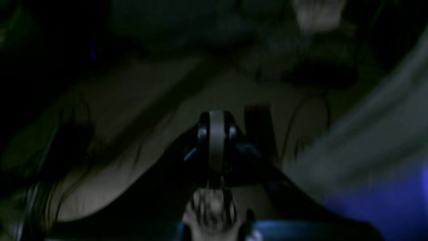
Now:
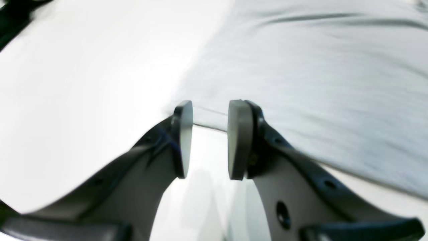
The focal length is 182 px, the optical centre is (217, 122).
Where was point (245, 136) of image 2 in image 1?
moved
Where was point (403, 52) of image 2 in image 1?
out of view
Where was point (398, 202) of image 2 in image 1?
out of view
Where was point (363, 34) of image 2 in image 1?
out of view
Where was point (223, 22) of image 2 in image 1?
out of view
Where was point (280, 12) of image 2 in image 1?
out of view
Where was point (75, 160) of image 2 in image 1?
out of view
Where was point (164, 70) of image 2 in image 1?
out of view
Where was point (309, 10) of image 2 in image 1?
out of view
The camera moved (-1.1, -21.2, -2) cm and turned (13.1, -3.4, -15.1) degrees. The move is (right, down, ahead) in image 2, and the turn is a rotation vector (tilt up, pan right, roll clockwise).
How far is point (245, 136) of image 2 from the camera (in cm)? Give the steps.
Same point in image 1: it moved, so can't triangulate
Estimated depth: about 8.4 cm
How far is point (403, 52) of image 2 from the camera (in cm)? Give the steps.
Same point in image 1: out of view, so can't triangulate
Estimated depth: about 20.2 cm
